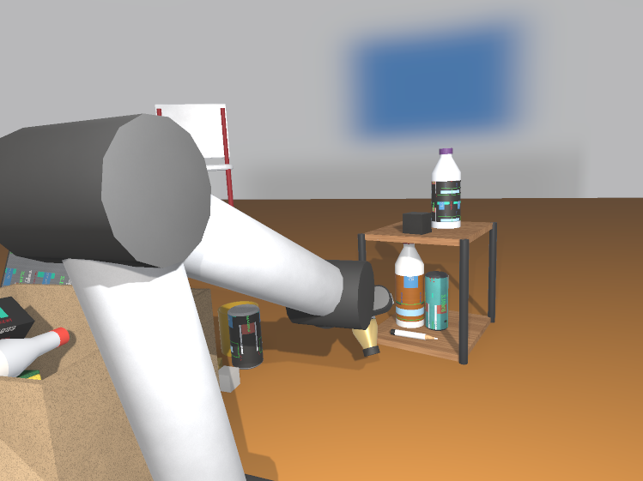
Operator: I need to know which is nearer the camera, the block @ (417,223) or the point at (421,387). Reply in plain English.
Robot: Going with the point at (421,387).
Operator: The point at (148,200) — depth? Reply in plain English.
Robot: I'd say 20.5 cm.
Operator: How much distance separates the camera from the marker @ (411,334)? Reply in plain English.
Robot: 92.0 cm.
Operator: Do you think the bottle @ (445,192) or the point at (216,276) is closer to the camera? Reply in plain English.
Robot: The point at (216,276), by the look of it.
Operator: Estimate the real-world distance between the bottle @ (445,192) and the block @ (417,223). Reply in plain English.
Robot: Around 11.6 cm.
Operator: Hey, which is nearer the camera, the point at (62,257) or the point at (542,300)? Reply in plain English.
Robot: It's the point at (62,257).
